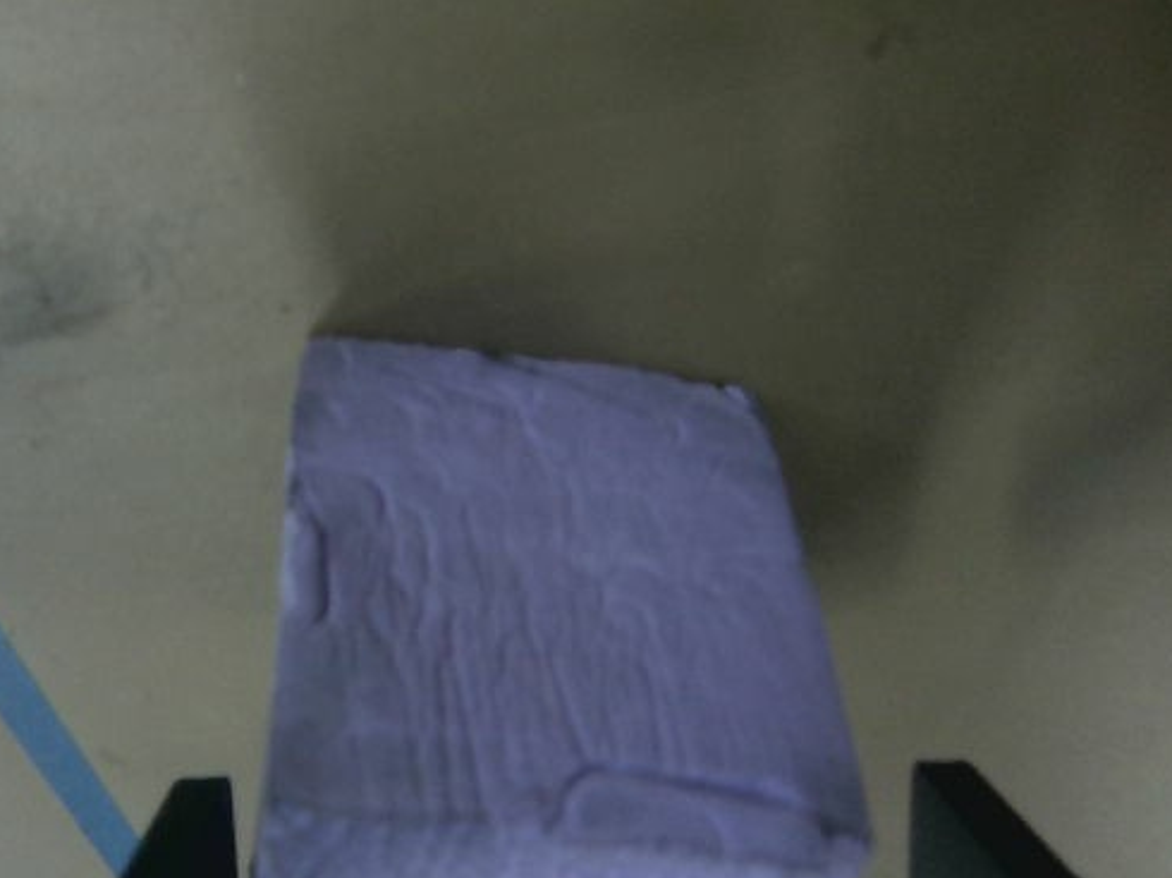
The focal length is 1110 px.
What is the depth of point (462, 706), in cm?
10.3
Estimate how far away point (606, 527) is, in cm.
12.3
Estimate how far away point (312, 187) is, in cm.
12.6
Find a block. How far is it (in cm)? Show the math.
Location: (548, 635)
Edge pixels: (278, 645), (826, 645)
Size in pixels = 826 - 278 = 548 px
True size ≈ 5.6 cm
Depth = focal length × true size / size in pixels = 1110 × 5.6 / 548 = 11.3 cm
